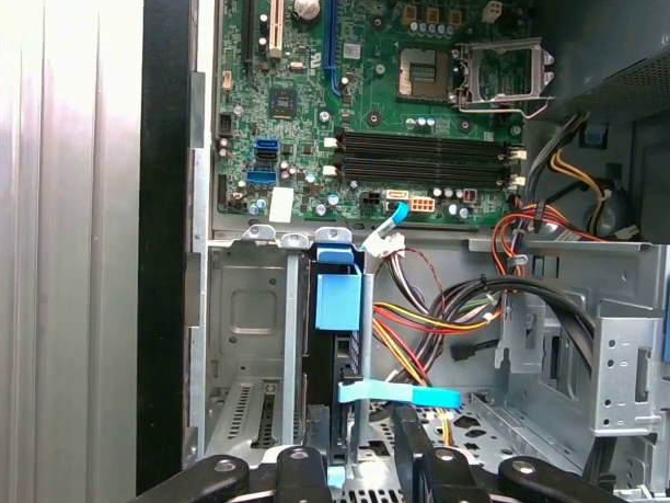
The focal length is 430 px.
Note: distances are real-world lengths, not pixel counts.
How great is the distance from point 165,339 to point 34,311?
0.232m

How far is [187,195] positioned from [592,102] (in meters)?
0.301

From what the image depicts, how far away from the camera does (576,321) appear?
0.268 m

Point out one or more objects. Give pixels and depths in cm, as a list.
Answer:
- disk (339, 352): 21.0 cm

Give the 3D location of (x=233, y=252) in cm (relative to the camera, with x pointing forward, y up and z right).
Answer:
(34.9, -0.1, -8.1)

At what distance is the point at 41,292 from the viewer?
339 mm

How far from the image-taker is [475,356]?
0.374 meters

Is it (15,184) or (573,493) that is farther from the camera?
(15,184)

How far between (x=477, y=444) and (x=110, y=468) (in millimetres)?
292

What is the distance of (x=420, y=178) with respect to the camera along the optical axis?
1.128 feet

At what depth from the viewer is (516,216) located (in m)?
0.332

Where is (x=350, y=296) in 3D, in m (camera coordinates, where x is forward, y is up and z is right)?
(0.203, -0.021, 0.007)

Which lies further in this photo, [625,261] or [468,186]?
[468,186]

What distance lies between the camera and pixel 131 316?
348 mm

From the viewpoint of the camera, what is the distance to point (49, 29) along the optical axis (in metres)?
0.333

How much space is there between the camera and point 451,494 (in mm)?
90

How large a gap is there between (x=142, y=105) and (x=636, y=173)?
391 millimetres

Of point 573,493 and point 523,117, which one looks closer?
point 573,493
